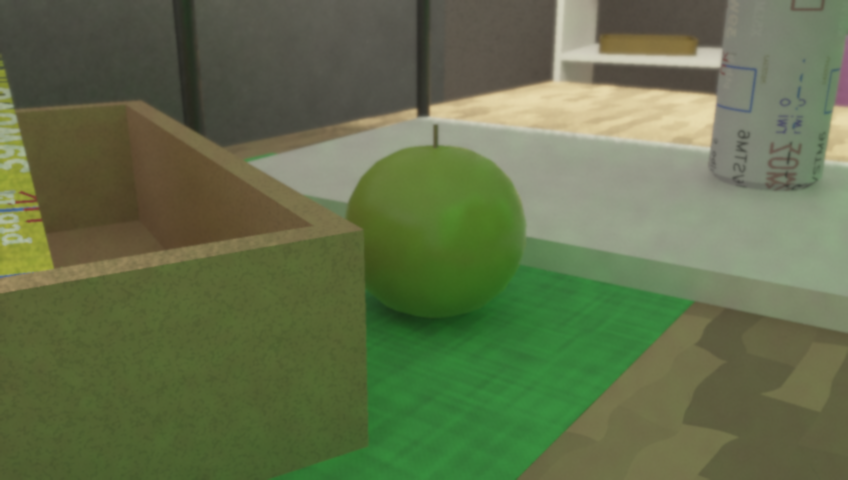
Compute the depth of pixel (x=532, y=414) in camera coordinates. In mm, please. 275
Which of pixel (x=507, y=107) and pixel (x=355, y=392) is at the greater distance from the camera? pixel (x=507, y=107)
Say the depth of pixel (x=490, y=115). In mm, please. 880
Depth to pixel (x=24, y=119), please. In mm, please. 435
